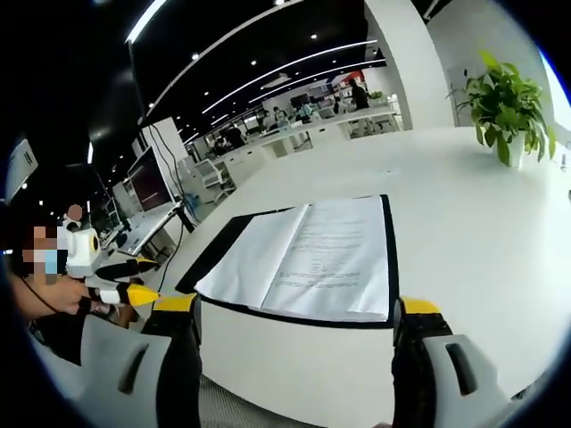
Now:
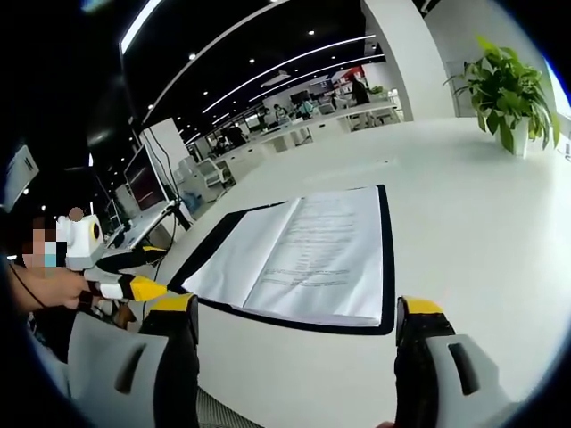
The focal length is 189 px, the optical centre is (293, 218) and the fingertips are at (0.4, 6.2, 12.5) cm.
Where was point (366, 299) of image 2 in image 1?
[375, 298]
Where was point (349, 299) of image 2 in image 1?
[360, 298]
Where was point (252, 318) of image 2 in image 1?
[270, 318]
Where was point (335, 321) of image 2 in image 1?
[348, 317]
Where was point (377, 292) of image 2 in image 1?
[385, 292]
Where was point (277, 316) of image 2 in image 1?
[294, 315]
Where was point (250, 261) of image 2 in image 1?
[263, 264]
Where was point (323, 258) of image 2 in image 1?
[334, 262]
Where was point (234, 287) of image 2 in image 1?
[249, 289]
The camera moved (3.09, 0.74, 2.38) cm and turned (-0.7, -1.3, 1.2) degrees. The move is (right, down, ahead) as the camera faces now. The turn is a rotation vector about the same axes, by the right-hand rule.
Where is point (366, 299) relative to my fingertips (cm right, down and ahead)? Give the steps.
In image 1: (375, 298)
Lens distortion: too large to triangulate
Estimated depth ≈ 18.0 cm
Right of the camera ≈ 7.9 cm
Down from the camera ≈ 8.9 cm
Offset = (right, down, depth) − fingertips = (7.9, 8.9, 18.0) − (0.4, 6.2, 12.5) = (7.5, 2.7, 5.5) cm
If I closed now, would that point be between the fingertips? no
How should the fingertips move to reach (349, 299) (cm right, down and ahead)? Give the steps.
In image 1: (360, 298)
Lens distortion: too large to triangulate
Estimated depth ≈ 18.8 cm
Right of the camera ≈ 6.2 cm
Down from the camera ≈ 9.0 cm
Offset = (right, down, depth) − fingertips = (6.2, 9.0, 18.8) − (0.4, 6.2, 12.5) = (5.8, 2.8, 6.3) cm
If I closed now, would that point be between the fingertips? no
